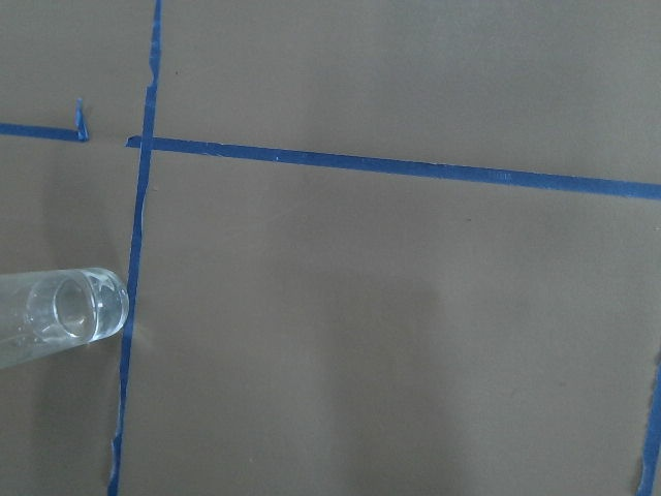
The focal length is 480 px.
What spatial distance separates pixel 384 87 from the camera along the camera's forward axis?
1.151ft

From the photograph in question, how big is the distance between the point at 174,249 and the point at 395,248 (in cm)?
18.0

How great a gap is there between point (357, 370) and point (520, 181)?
181mm

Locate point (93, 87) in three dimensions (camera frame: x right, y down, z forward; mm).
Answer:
(-201, -134, 402)

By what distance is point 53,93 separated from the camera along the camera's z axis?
410mm

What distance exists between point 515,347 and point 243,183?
23.8cm

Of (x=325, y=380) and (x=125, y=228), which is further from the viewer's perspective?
(x=125, y=228)

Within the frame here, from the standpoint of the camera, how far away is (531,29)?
0.328m

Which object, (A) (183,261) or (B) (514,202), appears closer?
(B) (514,202)

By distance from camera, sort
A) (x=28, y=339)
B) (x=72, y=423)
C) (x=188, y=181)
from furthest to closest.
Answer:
(x=72, y=423), (x=188, y=181), (x=28, y=339)

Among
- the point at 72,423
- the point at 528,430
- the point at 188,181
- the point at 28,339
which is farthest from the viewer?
the point at 72,423

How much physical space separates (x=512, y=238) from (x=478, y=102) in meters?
0.099

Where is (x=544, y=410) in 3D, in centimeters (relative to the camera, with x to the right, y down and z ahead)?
(15.0, 11.6, 33.7)

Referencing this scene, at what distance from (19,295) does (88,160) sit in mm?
142

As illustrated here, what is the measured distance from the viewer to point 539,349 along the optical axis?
33.6 cm

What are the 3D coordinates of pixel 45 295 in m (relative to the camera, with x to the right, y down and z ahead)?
(-0.198, 0.034, 0.331)

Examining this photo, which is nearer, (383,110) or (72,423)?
(383,110)

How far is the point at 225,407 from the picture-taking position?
0.388 m

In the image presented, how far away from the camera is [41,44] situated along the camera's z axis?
0.411 meters

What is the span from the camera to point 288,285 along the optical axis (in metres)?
0.373

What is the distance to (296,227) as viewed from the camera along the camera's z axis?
0.369m

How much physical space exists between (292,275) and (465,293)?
13.0 cm

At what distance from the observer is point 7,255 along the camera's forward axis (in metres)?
0.427
